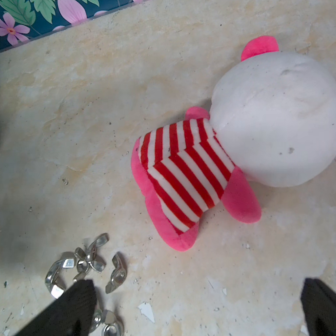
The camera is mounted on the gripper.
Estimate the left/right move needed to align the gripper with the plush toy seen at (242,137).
right by 1.6 in
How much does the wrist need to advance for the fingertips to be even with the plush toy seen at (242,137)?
3.8 in
